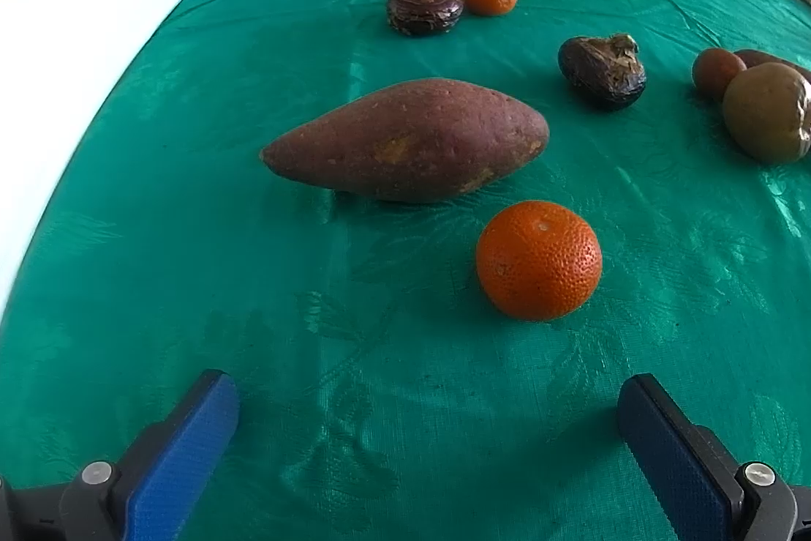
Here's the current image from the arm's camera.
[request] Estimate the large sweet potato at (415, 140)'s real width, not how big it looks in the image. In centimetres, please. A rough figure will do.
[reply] I'd estimate 4 cm.
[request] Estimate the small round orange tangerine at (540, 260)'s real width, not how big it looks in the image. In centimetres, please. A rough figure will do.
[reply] I'd estimate 3 cm.
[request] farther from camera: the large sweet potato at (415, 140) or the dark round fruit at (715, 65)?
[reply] The dark round fruit.
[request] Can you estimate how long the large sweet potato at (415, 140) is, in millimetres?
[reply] Roughly 83 mm.
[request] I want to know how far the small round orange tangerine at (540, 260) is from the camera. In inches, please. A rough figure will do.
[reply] Roughly 4 in.
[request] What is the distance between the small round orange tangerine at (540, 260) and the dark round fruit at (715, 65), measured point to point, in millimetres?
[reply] The distance is about 167 mm.
